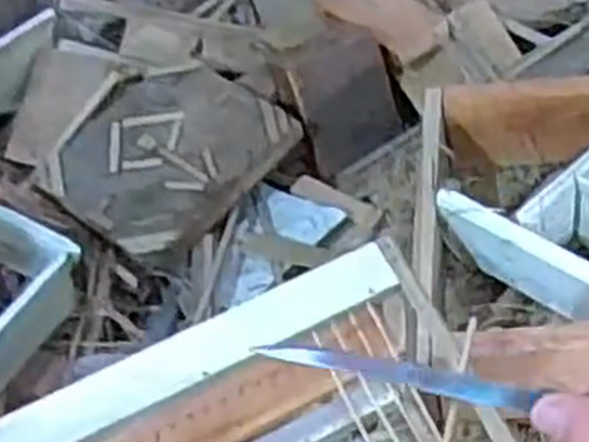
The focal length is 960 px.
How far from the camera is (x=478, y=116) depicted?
1100 millimetres

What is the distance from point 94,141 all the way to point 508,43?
527 mm

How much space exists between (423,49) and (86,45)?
0.431 m

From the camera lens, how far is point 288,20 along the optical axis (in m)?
1.368

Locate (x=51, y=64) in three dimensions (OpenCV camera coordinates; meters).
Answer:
(-0.286, -0.189, 1.347)

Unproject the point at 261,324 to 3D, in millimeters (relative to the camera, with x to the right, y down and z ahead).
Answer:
(-14, 51, 487)

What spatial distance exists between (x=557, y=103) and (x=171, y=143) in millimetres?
453

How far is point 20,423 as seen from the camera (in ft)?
1.563

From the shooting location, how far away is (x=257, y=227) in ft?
3.924

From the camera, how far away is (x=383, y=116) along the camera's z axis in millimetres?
1248

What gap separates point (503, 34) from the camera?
1.270 metres

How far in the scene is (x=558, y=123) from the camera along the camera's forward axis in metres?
1.090

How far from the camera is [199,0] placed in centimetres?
141.2

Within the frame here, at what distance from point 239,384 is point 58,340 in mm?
590

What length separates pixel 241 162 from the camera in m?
1.184

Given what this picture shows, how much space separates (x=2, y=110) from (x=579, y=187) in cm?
74.8

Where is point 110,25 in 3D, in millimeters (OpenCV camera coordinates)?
(-222, -248, 1391)
